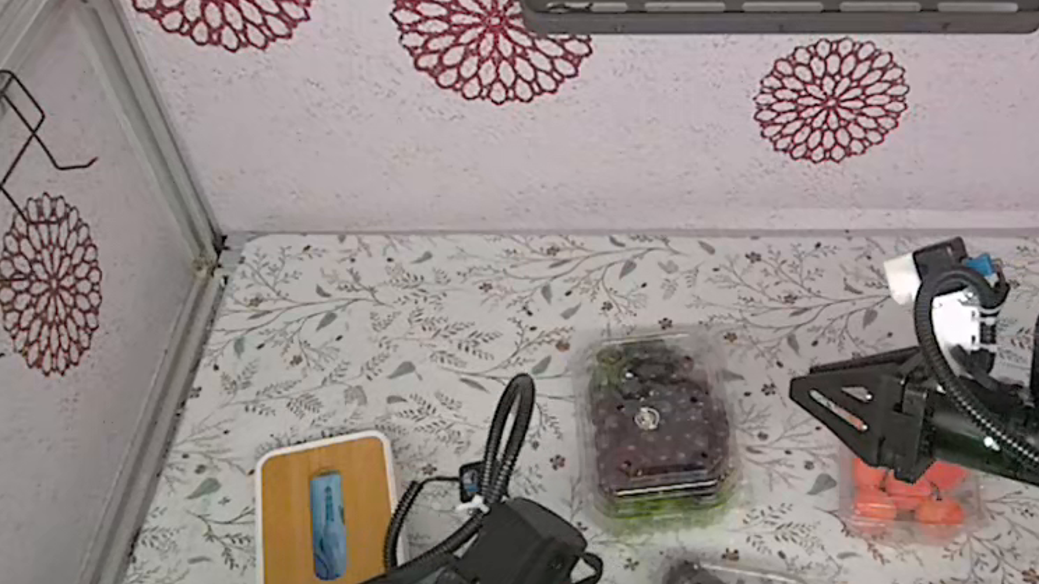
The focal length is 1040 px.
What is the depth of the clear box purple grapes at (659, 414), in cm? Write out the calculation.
Endpoints: (594, 414), (724, 414)
Actual span ≈ 12.8 cm
Span in pixels = 724 − 594 = 130 px
Depth = focal length × actual span ÷ span in pixels = 1040 × 12.8 ÷ 130 = 102.4 cm
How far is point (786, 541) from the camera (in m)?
0.988
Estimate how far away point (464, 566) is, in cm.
63.1
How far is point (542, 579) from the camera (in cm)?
63.8
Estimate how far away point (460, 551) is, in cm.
64.1
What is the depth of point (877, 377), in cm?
65.5
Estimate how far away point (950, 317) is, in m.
0.653
